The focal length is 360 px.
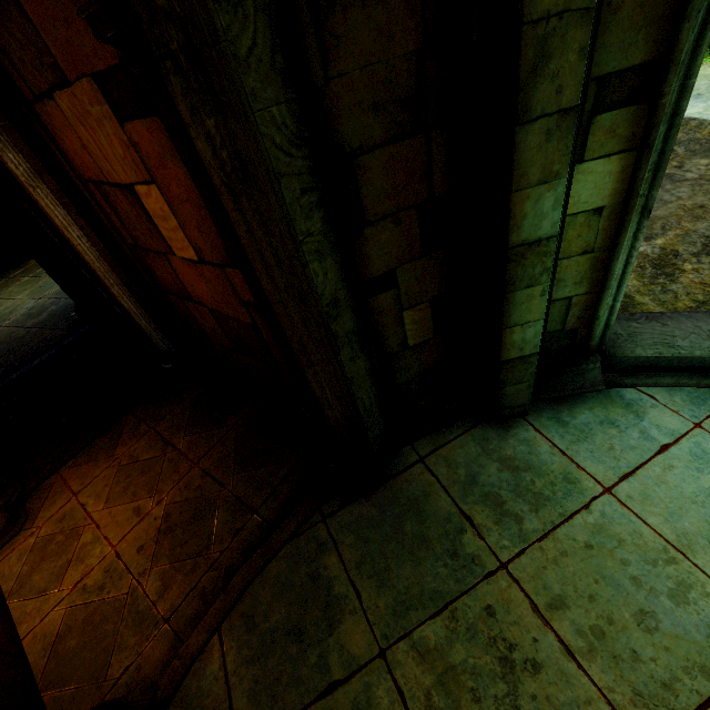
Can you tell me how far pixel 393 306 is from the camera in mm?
2891

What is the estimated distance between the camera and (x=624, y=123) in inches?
90.5

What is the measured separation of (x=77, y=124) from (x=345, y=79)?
2.73 meters

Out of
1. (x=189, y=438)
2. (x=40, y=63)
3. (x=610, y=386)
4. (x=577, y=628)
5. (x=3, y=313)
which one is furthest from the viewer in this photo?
(x=3, y=313)

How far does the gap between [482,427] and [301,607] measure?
2347 millimetres

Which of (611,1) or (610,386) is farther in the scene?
(610,386)

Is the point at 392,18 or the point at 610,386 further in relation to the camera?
the point at 610,386

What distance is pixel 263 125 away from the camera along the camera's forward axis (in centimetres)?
167

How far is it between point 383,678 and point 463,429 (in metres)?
2.16

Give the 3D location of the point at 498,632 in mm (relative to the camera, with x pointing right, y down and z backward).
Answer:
(1023, 1978, -2527)

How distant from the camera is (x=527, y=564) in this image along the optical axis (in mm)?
2779

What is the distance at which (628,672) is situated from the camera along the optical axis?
2248 millimetres

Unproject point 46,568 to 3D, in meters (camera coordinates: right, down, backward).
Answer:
(-3.28, 2.27, -3.77)

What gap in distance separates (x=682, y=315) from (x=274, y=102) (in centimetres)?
454

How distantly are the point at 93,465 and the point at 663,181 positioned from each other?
33.0 ft

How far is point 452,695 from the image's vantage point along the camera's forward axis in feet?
7.73

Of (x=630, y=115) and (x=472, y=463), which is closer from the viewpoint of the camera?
(x=630, y=115)

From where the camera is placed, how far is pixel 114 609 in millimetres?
3307

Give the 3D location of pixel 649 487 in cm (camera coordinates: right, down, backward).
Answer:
(246, 111, -296)

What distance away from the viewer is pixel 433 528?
3.12 m

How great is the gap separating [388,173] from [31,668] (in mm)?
5021

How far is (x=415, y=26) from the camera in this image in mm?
1852

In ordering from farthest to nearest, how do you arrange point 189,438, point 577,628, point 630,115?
point 189,438, point 577,628, point 630,115
